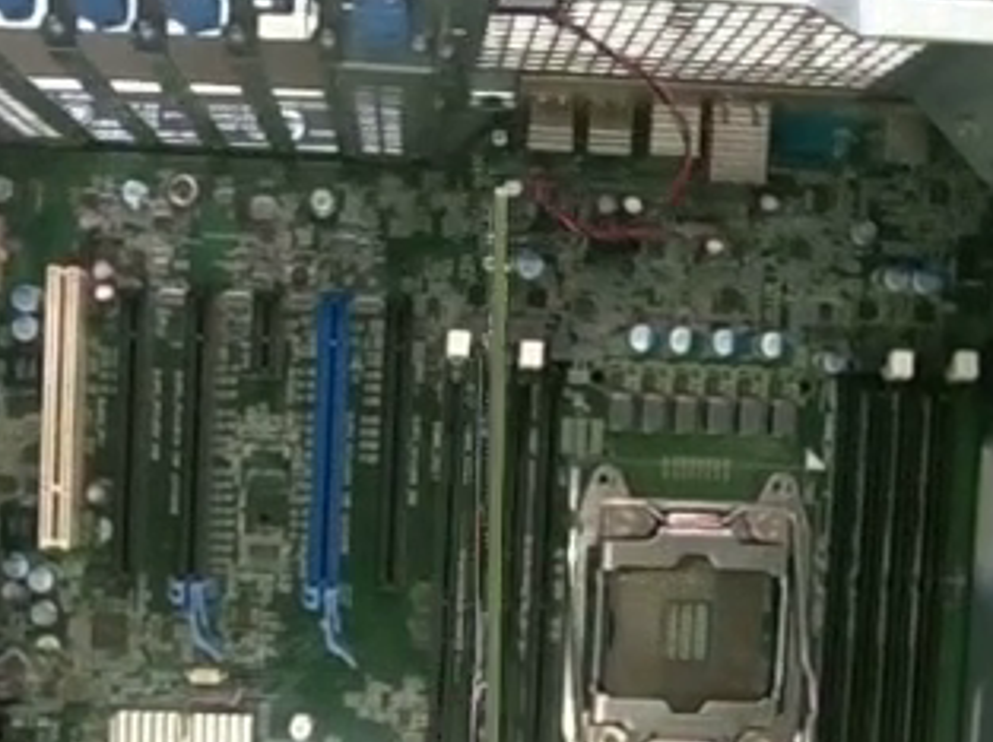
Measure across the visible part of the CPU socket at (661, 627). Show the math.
True span ~ 7.5 cm
Endpoints: (572, 627), (807, 627)
Apparent span = 807 - 572 = 235 px
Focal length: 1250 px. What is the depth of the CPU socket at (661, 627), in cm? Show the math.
Depth = focal length * true span / apparent span = 1250 * 7.5 / 235 = 39.9 cm
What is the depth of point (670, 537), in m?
0.389
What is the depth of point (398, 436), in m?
0.390
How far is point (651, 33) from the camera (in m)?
0.312
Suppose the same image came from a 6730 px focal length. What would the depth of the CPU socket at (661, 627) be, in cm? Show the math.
Depth = focal length * true span / apparent span = 6730 * 7.5 / 235 = 214.8 cm
